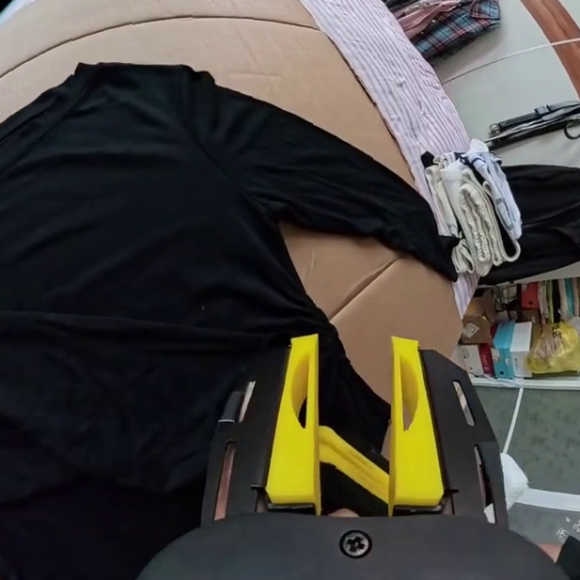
<question>I want to know how far the surface at (533, 178) is from the camera. (in meters) Answer in JSON.</question>
<answer>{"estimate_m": 1.267}</answer>
<question>Which is closer to where the photo was taken from, the surface at (272, 190) or the surface at (331, 170)? Answer in JSON.</question>
<answer>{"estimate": "surface at (272, 190)"}</answer>
<question>Along the viewing direction, how far away is the surface at (135, 393) (meters)? Answer in JSON.</question>
<answer>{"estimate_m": 0.227}</answer>
<question>I'd like the distance from the camera to the surface at (556, 237). (in meters) Answer in JSON.</question>
<answer>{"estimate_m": 1.244}</answer>
<question>Is the surface at (483, 358) farther from the camera than the surface at (572, 256)? Answer in JSON.</question>
<answer>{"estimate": true}</answer>
